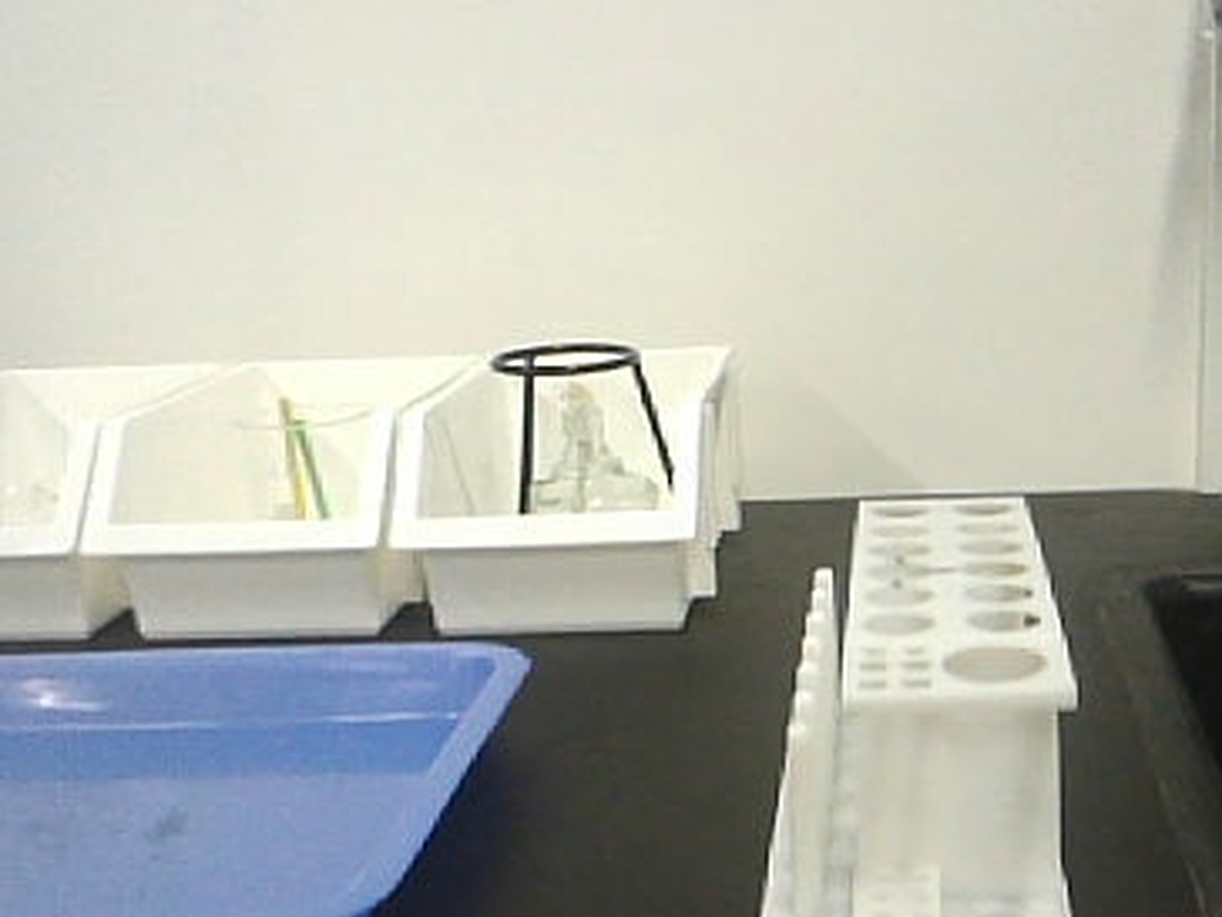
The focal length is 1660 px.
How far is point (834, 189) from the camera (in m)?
1.030
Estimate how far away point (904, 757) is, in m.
0.508
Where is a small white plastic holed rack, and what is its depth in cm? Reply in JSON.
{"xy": [918, 831], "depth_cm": 51.8}
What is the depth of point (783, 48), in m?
1.008
